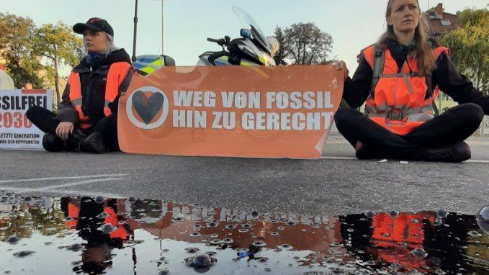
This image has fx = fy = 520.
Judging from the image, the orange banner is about 1.42 m long.
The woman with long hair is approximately 0.88 m in width.
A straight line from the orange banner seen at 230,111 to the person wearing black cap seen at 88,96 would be 1.04 m long.
